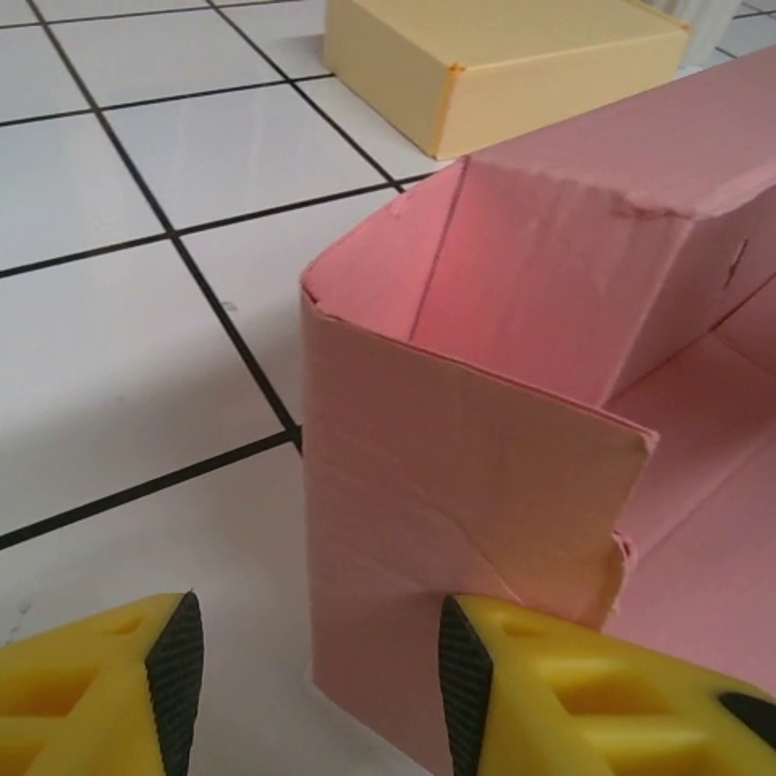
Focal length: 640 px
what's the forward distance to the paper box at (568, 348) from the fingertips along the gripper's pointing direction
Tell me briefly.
Roughly 0.021 m ahead of the tips.
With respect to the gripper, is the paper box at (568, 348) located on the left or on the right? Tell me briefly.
Right!
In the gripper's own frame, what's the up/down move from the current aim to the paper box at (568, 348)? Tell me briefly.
0.035 m up relative to the gripper axis.
